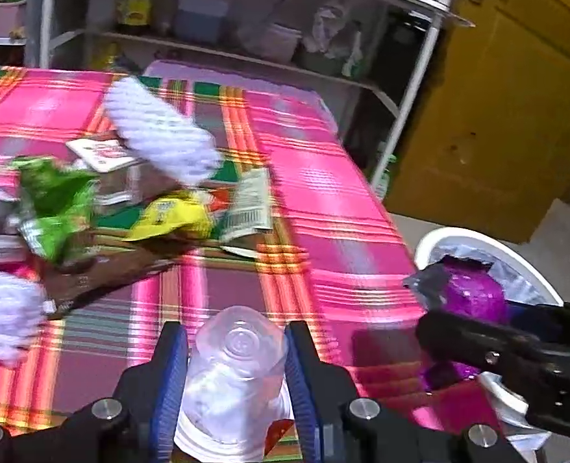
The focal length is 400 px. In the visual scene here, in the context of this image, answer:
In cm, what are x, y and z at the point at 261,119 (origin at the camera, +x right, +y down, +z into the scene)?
(-2.6, -13.0, 45.0)

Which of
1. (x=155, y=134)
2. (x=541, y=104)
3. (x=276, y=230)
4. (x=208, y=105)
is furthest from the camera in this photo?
(x=541, y=104)

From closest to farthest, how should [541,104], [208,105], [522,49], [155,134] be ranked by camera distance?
1. [155,134]
2. [208,105]
3. [522,49]
4. [541,104]

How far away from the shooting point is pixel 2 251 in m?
0.165

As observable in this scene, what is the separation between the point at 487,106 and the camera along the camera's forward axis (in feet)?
3.909

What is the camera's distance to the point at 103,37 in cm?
111.1

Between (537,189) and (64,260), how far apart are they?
172.9 cm

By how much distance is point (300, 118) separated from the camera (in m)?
0.482

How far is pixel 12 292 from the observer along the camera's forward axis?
14.5 cm

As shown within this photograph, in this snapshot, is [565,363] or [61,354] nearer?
[565,363]

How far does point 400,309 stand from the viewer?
0.260m

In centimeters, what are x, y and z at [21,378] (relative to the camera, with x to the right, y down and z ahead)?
(-11.7, 6.8, 14.3)

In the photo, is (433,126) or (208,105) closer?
(208,105)

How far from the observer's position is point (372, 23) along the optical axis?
125.8 centimetres

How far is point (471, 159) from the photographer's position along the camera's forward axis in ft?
4.306

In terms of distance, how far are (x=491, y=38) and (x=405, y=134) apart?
0.452 metres

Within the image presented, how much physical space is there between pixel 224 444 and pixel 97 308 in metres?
0.110

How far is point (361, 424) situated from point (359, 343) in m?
0.157

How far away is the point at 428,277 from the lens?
179mm

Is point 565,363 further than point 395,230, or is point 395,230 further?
point 395,230

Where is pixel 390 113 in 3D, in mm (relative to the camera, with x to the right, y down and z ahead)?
(343, -373, 1210)

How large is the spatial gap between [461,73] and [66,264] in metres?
1.275

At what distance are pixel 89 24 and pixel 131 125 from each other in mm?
1101
